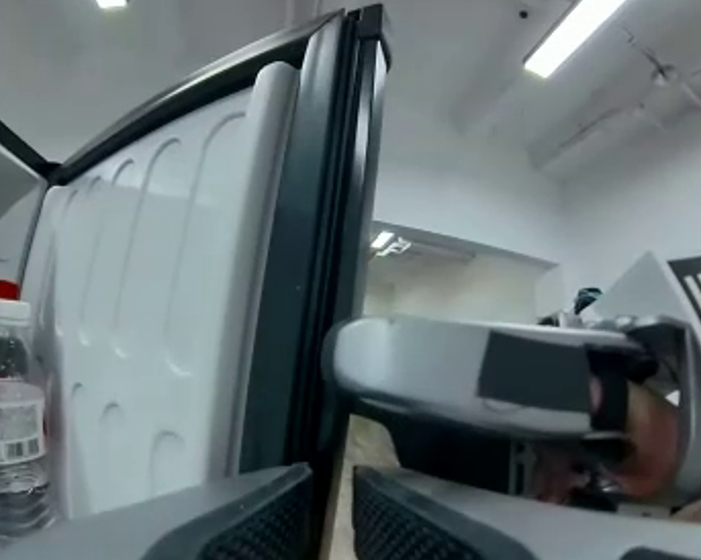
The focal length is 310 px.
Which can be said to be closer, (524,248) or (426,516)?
(426,516)

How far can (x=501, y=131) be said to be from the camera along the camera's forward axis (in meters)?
2.98

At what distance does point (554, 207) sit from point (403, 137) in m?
1.93

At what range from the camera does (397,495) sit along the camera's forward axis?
3.14 inches

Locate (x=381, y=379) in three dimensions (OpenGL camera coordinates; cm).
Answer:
(0.8, -2.6, -7.7)

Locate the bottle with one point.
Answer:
(9,417)

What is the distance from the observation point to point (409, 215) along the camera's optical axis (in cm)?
281.2

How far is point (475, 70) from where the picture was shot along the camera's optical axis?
2394 millimetres

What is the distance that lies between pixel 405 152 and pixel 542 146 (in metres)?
1.57

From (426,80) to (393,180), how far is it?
1.01 m

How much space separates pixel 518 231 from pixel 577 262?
2.547 feet

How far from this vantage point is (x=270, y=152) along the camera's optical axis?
0.14 m

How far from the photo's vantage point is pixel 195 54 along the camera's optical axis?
2.55m

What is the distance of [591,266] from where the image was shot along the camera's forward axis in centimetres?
281.2

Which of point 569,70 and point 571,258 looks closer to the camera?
point 569,70

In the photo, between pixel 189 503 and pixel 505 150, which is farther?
pixel 505 150

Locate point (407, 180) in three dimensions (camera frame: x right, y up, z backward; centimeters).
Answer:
(53.7, 93.4, -285.2)

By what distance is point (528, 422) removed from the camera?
0.07 m
